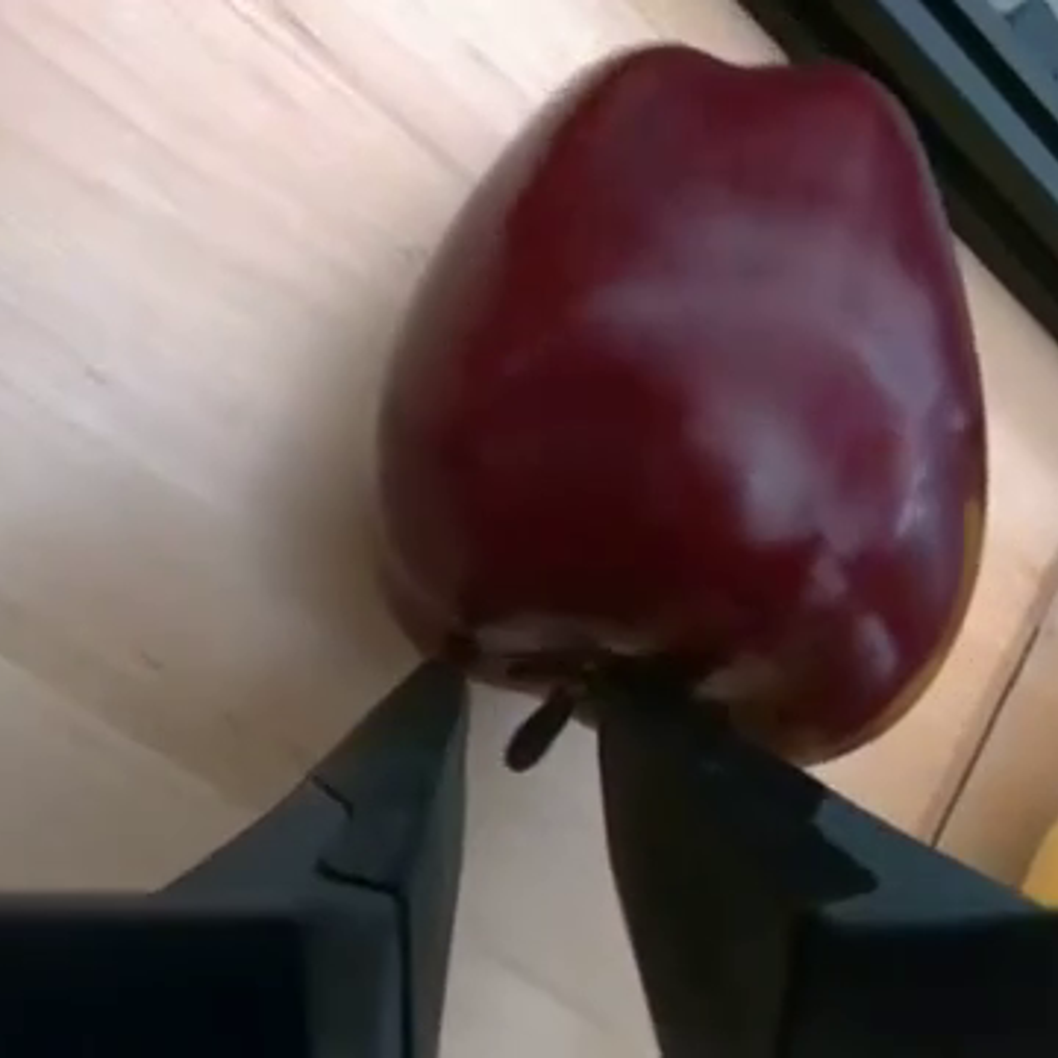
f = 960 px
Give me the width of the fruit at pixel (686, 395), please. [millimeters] 62 millimeters
